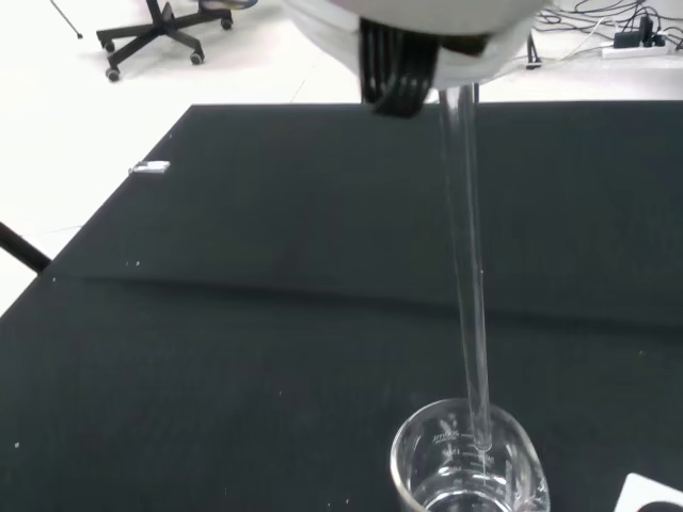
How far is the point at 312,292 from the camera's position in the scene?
0.557 metres

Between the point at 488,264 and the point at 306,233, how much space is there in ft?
0.571

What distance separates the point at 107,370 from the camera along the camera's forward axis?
52.2 centimetres

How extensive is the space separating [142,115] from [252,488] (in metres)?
2.304

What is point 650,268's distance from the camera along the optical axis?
20.56 inches

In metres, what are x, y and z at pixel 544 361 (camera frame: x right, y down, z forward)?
(0.143, 0.075, 0.468)

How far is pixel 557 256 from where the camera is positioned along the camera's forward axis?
1.797 feet

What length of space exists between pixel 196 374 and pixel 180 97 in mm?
2257

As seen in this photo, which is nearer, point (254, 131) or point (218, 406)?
point (218, 406)

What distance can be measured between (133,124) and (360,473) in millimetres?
2281

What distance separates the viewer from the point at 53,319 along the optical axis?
0.578m

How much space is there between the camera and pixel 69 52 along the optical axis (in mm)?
3114

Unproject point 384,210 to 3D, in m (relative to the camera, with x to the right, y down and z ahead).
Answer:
(0.039, -0.045, 0.630)

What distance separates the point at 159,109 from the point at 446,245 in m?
2.187

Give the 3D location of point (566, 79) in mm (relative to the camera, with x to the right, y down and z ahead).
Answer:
(770, -619, 2285)

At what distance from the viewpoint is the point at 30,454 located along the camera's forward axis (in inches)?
18.53

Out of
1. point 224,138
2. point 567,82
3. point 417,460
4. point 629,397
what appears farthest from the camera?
point 567,82

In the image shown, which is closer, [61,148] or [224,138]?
[224,138]

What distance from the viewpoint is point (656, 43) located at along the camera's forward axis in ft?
7.753

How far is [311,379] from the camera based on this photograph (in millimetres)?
486

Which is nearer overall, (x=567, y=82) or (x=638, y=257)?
(x=638, y=257)

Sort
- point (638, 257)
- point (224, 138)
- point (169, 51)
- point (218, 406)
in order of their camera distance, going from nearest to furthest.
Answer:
point (218, 406), point (638, 257), point (224, 138), point (169, 51)

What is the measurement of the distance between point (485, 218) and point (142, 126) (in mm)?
2092
